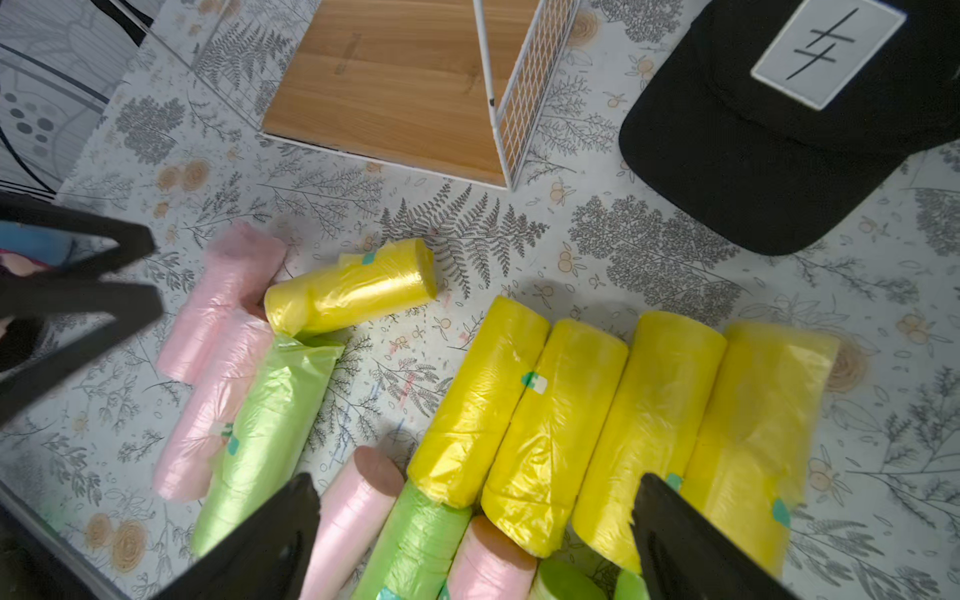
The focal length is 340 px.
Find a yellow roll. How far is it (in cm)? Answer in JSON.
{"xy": [538, 469], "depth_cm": 20.4}
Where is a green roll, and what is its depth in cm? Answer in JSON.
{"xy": [258, 459], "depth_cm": 24.8}
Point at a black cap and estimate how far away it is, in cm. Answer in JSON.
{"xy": [768, 161], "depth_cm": 23.2}
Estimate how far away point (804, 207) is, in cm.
22.9
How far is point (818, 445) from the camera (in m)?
0.212
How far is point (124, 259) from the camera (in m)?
0.186
